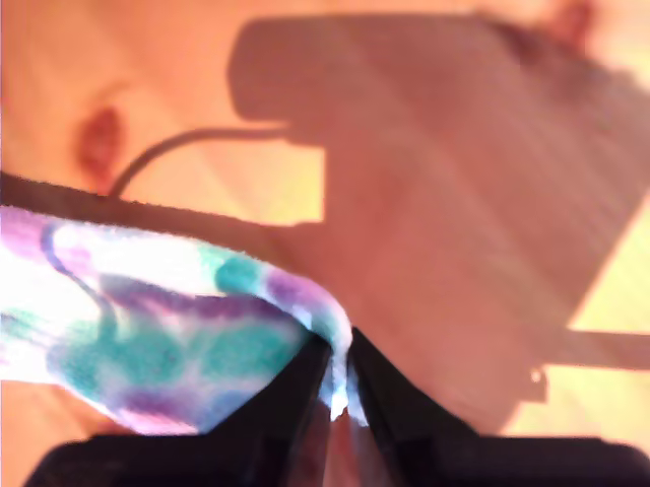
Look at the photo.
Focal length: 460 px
Prompt: The sock at pixel 151,324 — depth? Use millimetres.
Response: 138 millimeters.

Prompt: Quick one: depth of the table at pixel 151,61? Use millimetres.
Response: 151 millimeters.

Prompt: Estimate the distance that separates the spot at 582,17 and the sock at pixel 151,324. Use millimetres.
Response: 153 millimeters.

Prompt: What depth would a depth sensor at the camera report for the spot at 582,17? Use millimetres.
Response: 132 millimeters.

